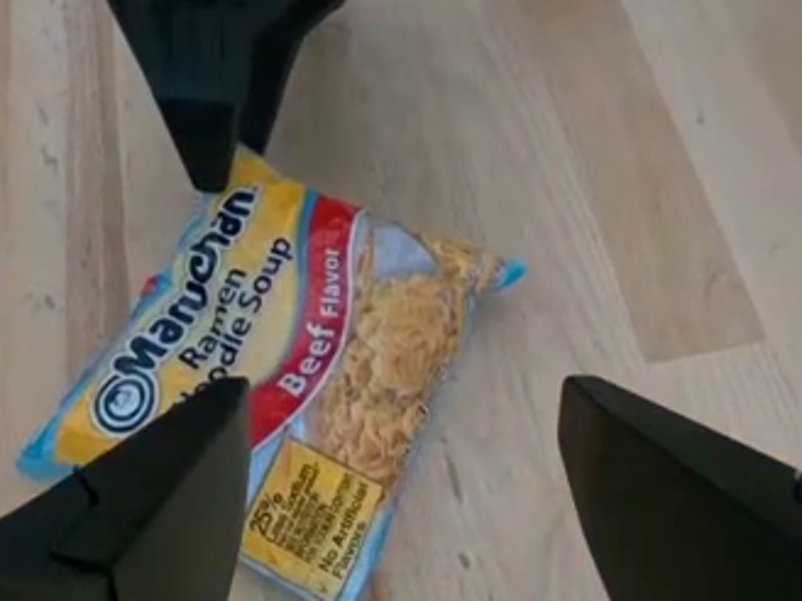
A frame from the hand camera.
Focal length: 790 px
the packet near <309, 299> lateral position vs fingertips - 1.6 centimeters left
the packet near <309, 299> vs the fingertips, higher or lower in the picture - higher
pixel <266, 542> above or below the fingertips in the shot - below
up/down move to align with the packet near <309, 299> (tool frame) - 4.3 centimeters down
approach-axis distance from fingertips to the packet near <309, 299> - 14.3 centimeters
